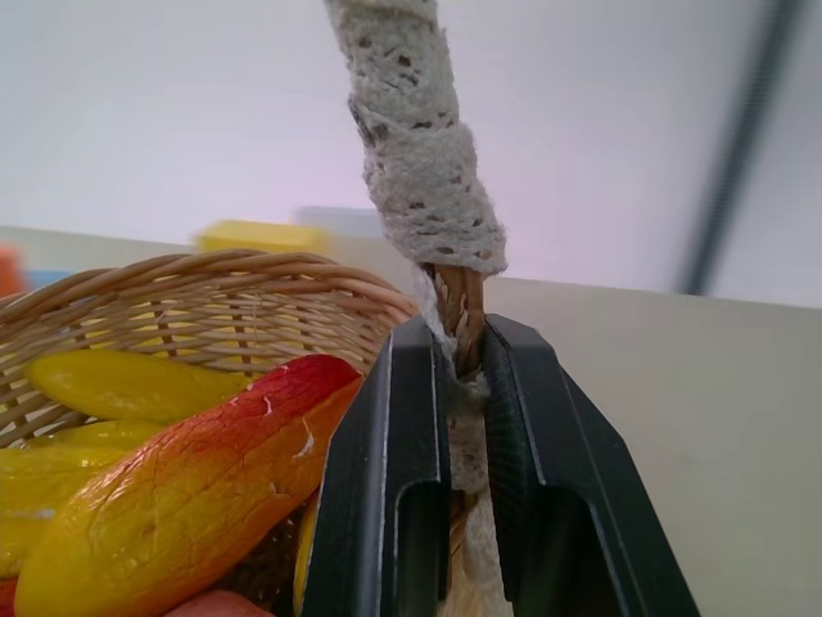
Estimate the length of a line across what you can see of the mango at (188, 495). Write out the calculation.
Real span ≈ 4.2 cm
Endpoints: (150, 440), (236, 563)
Span in pixels = √((236 − 150)² + (563 − 440)²) = 150 px
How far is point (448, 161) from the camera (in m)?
0.077
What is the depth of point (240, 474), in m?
0.140
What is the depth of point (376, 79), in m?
0.072
